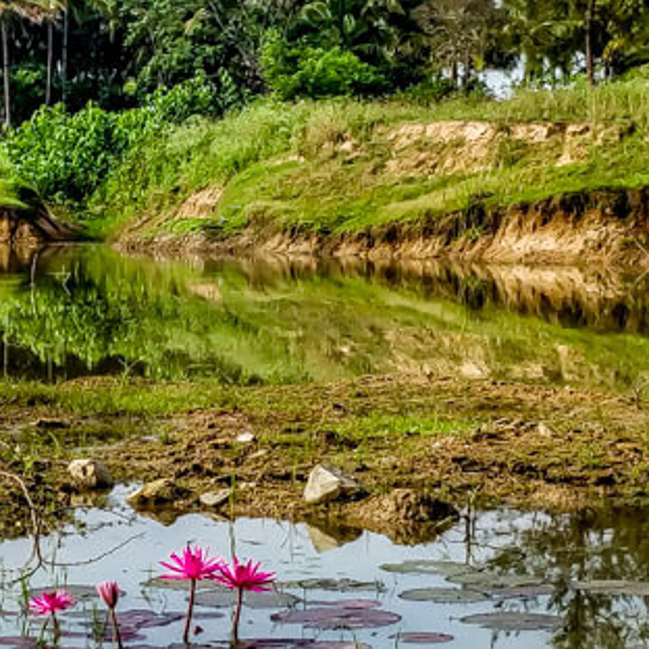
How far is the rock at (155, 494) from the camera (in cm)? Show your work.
Opposite edges: (127, 501), (184, 489)
True size ≈ 33.3 cm
Size in pixels = √((184 - 127)² + (501 - 489)²) = 58 px
Focal length ≈ 1420 px
Distance from the camera = focal length × true size / size in pixels = 1420 × 33.3 / 58 = 815.3 cm
